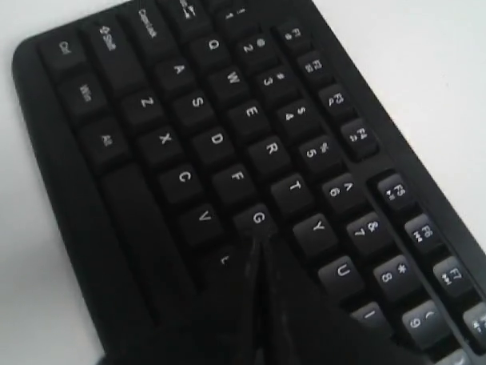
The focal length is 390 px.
To aim at the keyboard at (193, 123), where should the TCP go, across and up or down?
left 1.1 in; up 1.4 in
In gripper-forward terms, how far away is the keyboard from the tips?
about 2.4 in
